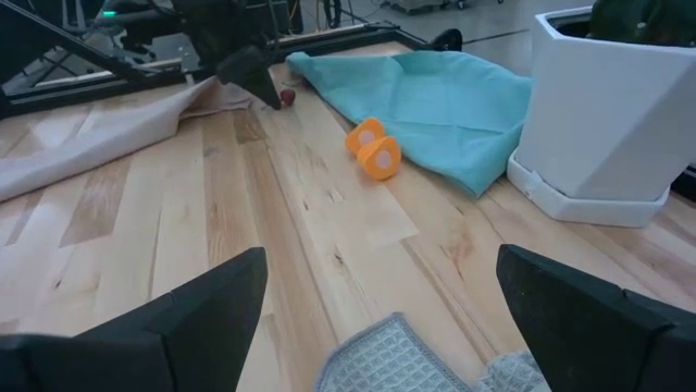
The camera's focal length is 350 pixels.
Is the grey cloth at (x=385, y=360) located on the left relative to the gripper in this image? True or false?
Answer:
False.
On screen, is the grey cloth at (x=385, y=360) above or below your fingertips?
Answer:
Below.
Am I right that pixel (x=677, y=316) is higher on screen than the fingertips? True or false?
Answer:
False.
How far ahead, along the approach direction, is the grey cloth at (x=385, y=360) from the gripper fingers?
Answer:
~6.2 cm.
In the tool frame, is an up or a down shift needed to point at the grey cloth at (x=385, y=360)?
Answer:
Down.
